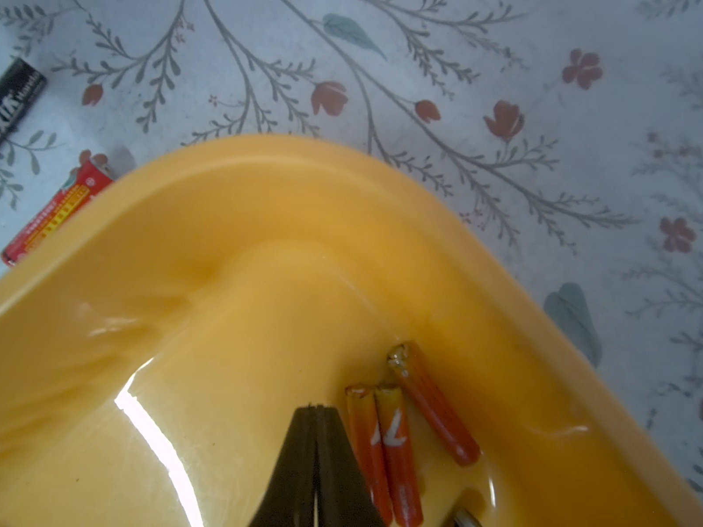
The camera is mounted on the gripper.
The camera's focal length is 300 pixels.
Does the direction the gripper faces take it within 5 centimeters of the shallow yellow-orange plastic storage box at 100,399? no
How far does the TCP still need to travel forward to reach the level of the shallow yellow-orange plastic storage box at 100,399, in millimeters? 14 millimeters
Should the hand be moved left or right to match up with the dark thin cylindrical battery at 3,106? left
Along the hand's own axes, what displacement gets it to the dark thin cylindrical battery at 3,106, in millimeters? left 131 millimeters, up 86 millimeters, forward 72 millimeters
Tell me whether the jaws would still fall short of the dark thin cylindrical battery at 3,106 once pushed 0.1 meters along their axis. no
